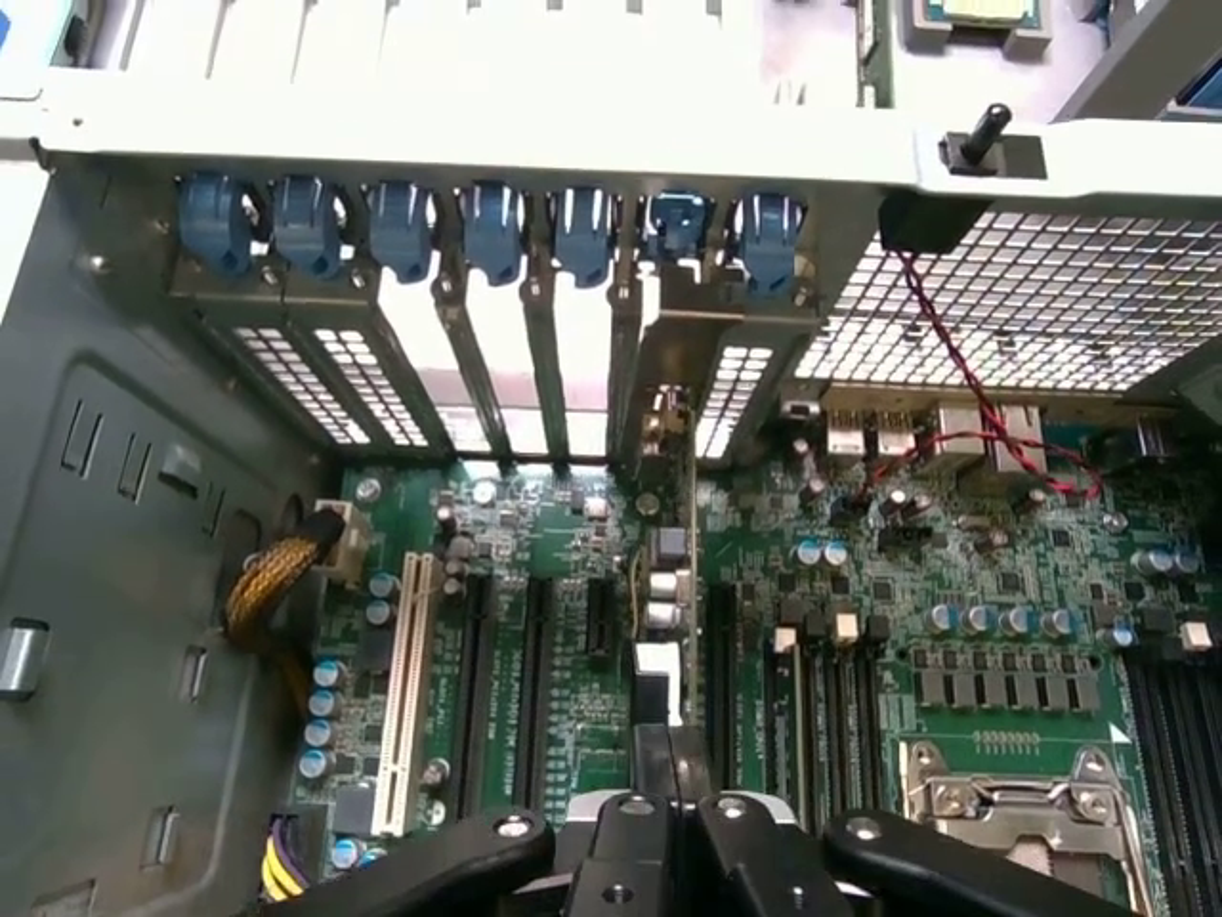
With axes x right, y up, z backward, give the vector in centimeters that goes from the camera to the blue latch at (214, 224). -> -8.5, 5.2, -16.0
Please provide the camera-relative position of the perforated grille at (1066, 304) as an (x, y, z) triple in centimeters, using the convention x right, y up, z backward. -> 12.2, 4.3, -19.9
